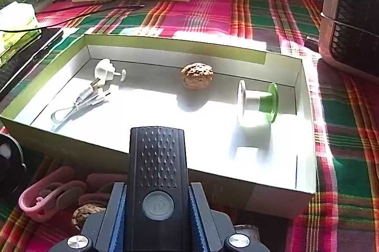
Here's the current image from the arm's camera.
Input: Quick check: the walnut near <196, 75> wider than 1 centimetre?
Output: yes
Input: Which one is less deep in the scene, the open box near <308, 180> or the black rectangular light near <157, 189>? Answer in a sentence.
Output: In the comparison between the open box near <308, 180> and the black rectangular light near <157, 189>, the closer to the camera is the black rectangular light.
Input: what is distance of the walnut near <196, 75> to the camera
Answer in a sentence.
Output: The range from the camera to the walnut near <196, 75> is 23.4 centimetres.
